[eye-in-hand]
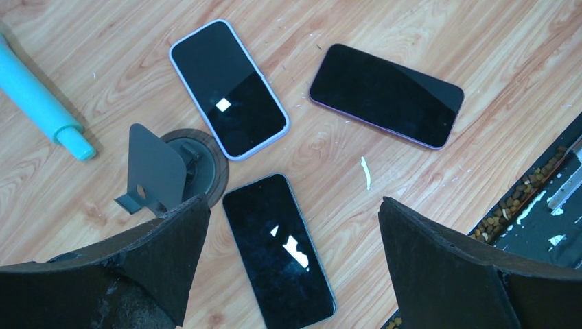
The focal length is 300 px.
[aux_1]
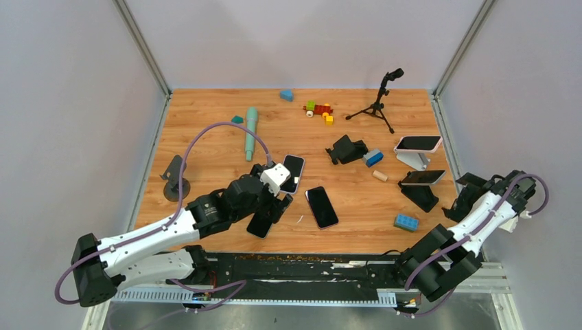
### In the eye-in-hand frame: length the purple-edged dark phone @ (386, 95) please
5.8 inches

